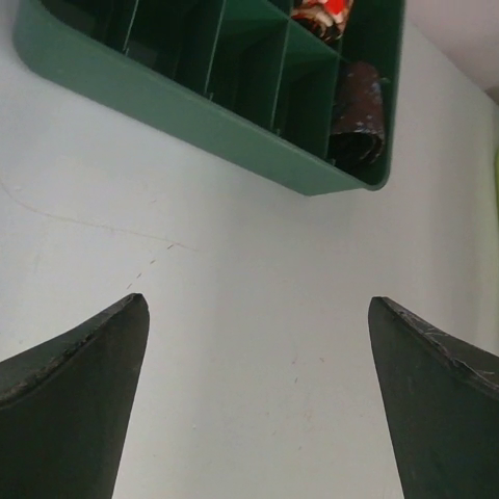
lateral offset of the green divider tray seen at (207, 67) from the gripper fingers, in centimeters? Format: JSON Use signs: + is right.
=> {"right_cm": -3.4}
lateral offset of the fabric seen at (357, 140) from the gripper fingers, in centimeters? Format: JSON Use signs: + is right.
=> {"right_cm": 9.0}
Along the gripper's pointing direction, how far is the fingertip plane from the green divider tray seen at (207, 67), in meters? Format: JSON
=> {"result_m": 0.215}
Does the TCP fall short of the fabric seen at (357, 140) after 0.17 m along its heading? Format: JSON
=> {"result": true}
